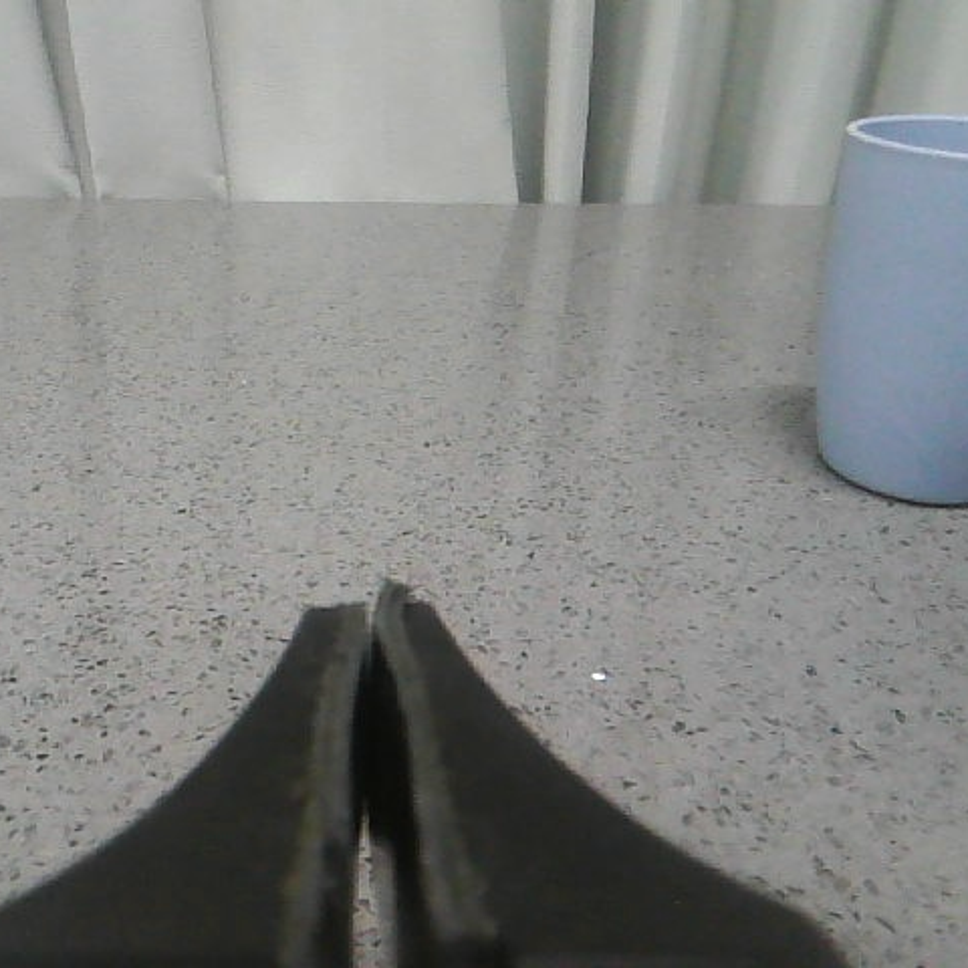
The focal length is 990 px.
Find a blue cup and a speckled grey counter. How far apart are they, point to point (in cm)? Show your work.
Blue cup: pixel (920, 305), depth: about 27.3 cm
Speckled grey counter: pixel (124, 444), depth: about 33.5 cm
Gap across the image: about 23.7 cm
Depth gap = 33.5 - 27.3 = 6.2 cm
Straight-line distance = sqrt(gap across the image^2 + depth gap^2) = sqrt(23.7^2 + 6.2^2) = 24.5 cm
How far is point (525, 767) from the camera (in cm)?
7.9
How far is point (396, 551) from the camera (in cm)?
27.6
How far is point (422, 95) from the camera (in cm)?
63.4
